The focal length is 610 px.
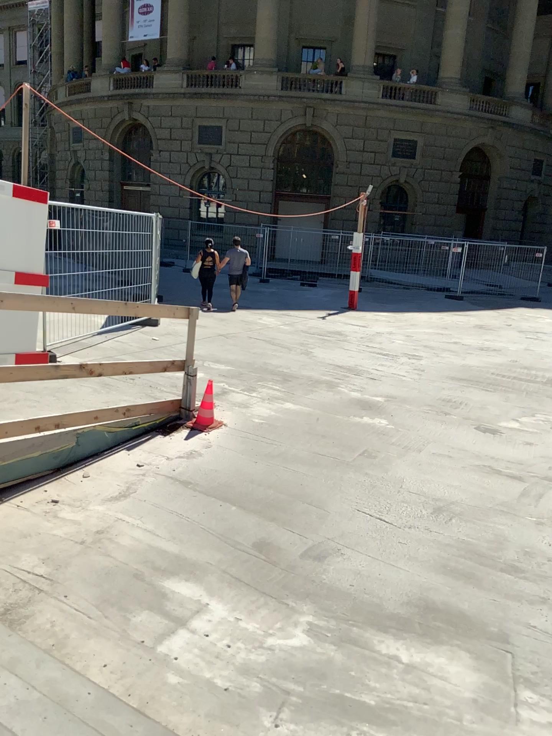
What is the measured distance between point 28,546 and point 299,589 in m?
1.74

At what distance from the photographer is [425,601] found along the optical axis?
141 inches

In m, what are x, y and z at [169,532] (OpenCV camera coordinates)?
(-0.73, 1.12, 4.12)

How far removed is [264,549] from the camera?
4.00 metres

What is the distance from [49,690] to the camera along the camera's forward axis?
2.53m

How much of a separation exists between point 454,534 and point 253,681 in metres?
2.01

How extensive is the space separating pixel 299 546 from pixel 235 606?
0.75m

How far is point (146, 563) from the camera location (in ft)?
12.4

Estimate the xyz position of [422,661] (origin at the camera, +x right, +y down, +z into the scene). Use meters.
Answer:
(0.74, 1.49, 3.09)

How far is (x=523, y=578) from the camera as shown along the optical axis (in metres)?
3.83

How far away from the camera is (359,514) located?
4543mm

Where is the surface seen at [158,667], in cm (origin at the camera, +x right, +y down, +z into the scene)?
(-57, 144, 293)

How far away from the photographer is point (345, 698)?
9.23 feet

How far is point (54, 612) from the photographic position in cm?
327

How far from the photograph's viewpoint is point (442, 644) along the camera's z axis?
322 cm
